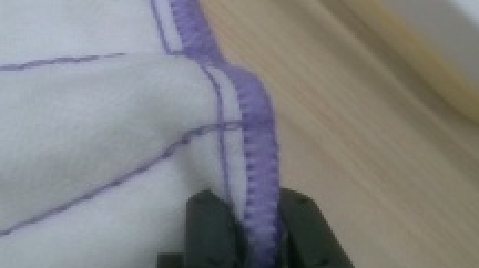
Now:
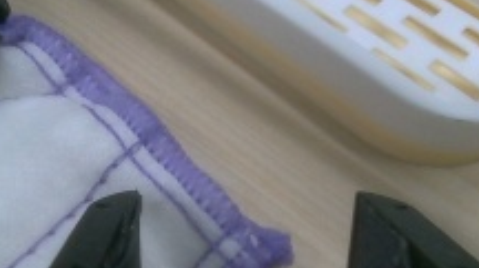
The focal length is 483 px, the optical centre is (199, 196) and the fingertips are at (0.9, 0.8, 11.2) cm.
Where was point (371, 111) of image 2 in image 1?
[466, 67]
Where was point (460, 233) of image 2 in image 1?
out of view
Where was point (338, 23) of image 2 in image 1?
out of view
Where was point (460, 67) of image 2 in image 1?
out of view
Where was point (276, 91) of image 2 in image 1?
[359, 35]
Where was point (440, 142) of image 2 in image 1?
out of view
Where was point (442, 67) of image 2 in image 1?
out of view
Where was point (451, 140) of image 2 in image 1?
out of view
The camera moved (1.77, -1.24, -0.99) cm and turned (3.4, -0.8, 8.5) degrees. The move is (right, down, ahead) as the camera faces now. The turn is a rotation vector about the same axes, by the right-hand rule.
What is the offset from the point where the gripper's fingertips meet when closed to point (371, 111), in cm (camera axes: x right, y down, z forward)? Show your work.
In image 1: (466, 67)
Lens distortion: small
Without the rotation = (466, 67) rotated by (-3.4, 0.8, -8.5) degrees = (451, 58)
Parallax in x = 451 - 371 = 80 px
Pixels from centre = 451 - 199 = 252 px
Depth = (focal length * move right - pixels from centre * move ahead) / parallax = (483 * 1.77 - 252 * (-0.99)) / 80 = (854.91 - (-249.48)) / 80 = 1104.39 / 80 = 13.8 cm
Right of the camera = (x - centre x) * depth / focal length = (371 - 199) * 13.8 / 483 = 4.9 cm
Down from the camera = (y - centre y) * depth / focal length = (111 - 196) * 13.8 / 483 = -2.4 cm
From the fingertips = (right, down, depth) - fingertips = (4.9, -2.4, 13.8) - (0.9, 0.8, 11.2) = (4.0, -3.2, 2.6) cm
Would the fingertips close on that exact spot? no
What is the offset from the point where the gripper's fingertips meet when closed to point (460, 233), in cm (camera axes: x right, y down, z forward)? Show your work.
In image 1: out of view, so can't triangulate
Depth: about 13.6 cm
Right of the camera = (x - centre x) * depth / focal length = (460 - 199) * 13.6 / 483 = 7.3 cm
Down from the camera = (y - centre y) * depth / focal length = (233 - 196) * 13.6 / 483 = 1.0 cm
From the fingertips = (right, down, depth) - fingertips = (7.3, 1.0, 13.6) - (0.9, 0.8, 11.2) = (6.4, 0.2, 2.4) cm
Would the fingertips close on that exact spot? no
